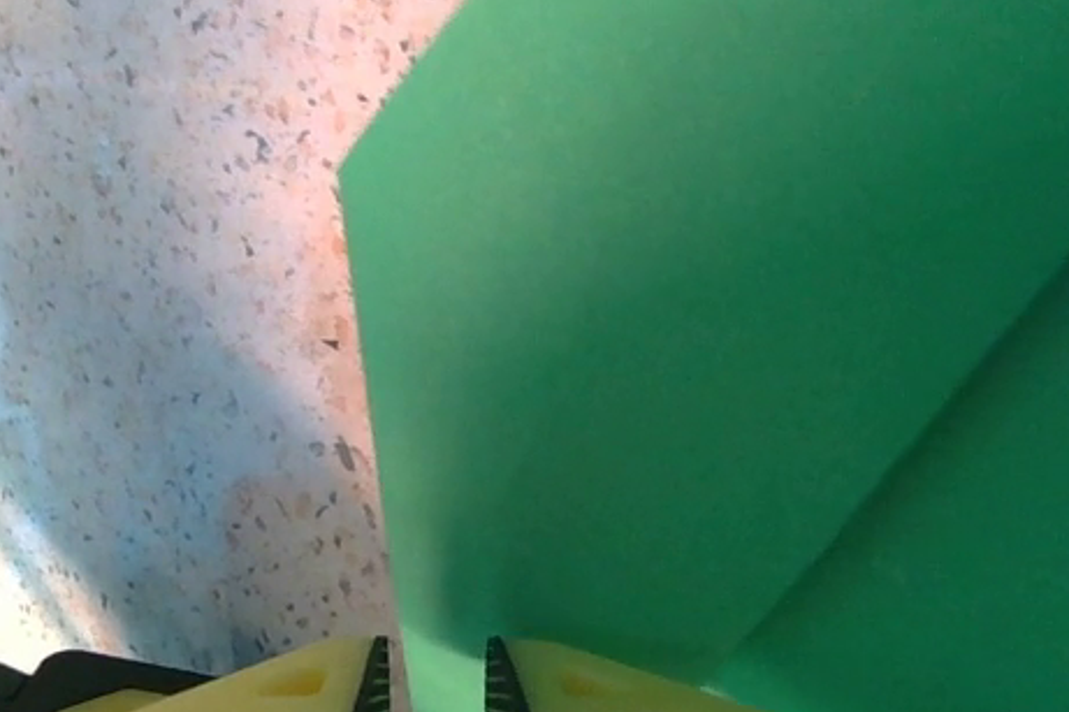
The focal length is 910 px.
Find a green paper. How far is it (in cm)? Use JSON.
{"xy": [796, 91], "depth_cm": 7.4}
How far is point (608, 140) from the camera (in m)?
0.087
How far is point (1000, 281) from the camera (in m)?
0.068
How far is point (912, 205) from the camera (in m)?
0.071
